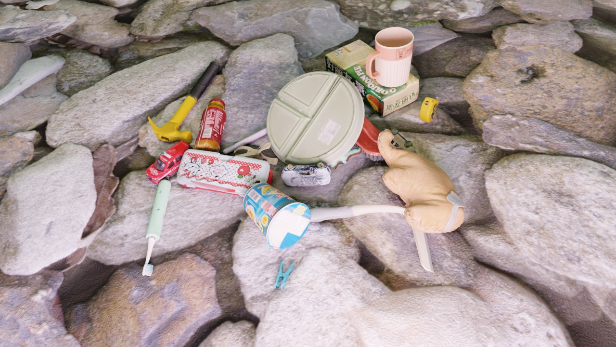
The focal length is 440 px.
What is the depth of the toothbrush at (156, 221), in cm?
87.4
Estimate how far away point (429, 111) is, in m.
0.982
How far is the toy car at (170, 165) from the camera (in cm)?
97.9
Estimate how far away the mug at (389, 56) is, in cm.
98.8
